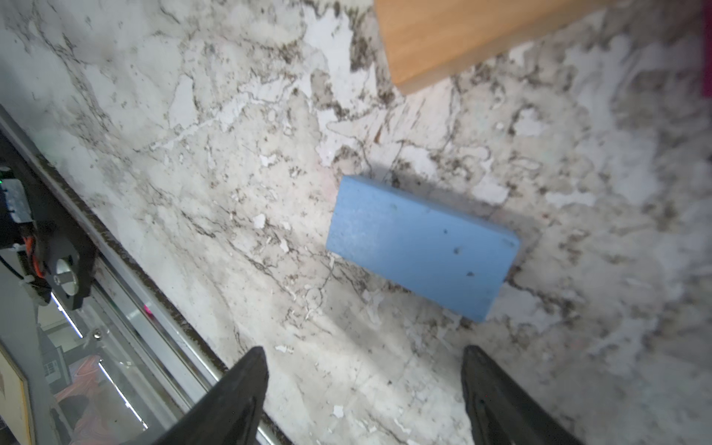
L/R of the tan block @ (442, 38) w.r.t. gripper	right
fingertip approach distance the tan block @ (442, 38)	2 cm
